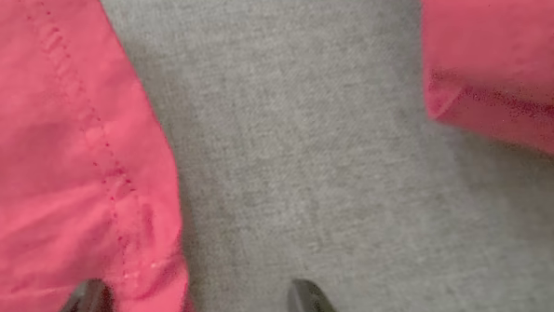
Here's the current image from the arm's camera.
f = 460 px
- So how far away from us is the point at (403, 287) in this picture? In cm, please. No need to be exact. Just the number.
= 10
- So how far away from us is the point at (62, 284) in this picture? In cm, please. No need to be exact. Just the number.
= 9
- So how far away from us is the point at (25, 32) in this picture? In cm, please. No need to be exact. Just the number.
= 12
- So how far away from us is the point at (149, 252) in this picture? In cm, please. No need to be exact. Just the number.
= 10
